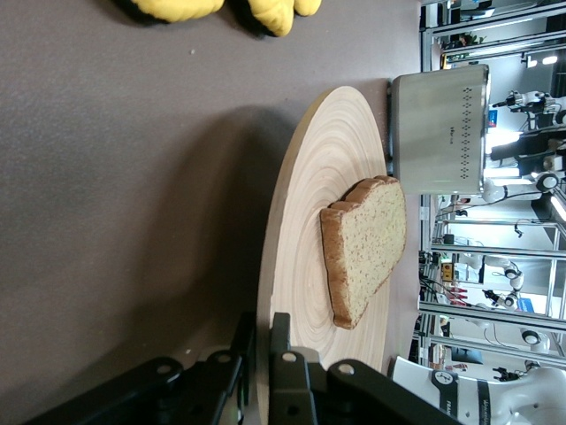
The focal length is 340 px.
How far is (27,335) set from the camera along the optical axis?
0.116 meters

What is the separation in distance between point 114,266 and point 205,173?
2.90 inches

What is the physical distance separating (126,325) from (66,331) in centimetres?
2.7

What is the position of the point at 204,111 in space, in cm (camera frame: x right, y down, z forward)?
(-4.6, -6.0, 19.4)

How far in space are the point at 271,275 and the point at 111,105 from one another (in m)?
0.098

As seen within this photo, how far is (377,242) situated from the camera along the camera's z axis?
340 mm

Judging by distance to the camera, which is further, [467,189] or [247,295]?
[467,189]

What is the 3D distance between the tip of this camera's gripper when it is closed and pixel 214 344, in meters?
0.055

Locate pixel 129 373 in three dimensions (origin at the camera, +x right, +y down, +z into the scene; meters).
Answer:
(-0.049, 0.050, 0.108)

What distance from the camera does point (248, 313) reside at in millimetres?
158

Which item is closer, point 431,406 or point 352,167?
point 431,406

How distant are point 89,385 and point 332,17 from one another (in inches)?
16.10

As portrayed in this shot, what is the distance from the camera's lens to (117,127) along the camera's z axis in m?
0.145

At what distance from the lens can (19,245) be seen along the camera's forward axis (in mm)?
113

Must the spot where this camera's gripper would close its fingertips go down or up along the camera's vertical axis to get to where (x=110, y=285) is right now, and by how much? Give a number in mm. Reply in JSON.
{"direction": "up", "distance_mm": 33}

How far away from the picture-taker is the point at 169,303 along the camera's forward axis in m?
0.174

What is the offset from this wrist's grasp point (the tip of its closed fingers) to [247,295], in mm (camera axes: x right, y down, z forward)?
(-16, -8, 73)

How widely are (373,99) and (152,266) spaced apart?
520mm

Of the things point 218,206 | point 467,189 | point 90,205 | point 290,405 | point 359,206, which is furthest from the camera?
point 467,189

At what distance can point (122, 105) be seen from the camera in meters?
0.147

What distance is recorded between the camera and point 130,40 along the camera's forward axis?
0.149 m

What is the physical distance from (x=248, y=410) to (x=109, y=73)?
0.225 meters

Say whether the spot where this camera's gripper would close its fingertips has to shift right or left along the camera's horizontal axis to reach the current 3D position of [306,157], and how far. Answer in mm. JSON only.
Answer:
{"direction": "right", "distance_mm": 23}

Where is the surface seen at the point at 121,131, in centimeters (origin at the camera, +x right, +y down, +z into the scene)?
(-7.1, -3.7, 14.7)

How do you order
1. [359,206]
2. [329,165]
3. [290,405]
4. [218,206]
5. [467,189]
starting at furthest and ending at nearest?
1. [467,189]
2. [359,206]
3. [329,165]
4. [218,206]
5. [290,405]

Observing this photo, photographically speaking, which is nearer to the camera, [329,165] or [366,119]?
[329,165]

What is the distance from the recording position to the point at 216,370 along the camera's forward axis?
0.110m
